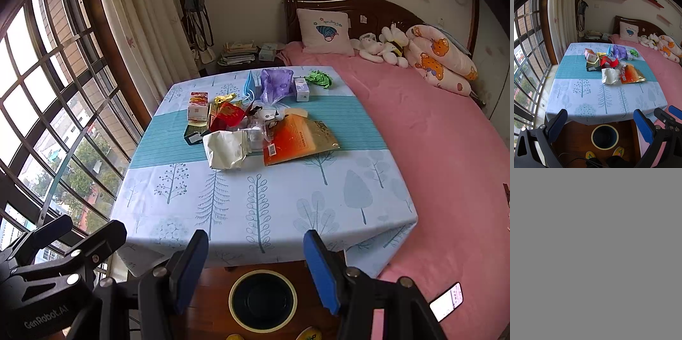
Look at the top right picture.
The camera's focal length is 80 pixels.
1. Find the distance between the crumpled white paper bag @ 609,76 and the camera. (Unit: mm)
~365 millimeters
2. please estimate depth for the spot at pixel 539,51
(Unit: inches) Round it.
~25 inches
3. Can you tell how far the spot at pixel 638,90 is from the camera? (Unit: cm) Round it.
~39 centimeters
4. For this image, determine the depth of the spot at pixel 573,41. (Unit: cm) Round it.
~92 centimeters
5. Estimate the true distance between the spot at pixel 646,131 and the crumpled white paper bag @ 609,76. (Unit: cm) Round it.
~31 centimeters
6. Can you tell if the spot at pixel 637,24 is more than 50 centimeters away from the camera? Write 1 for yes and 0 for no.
1
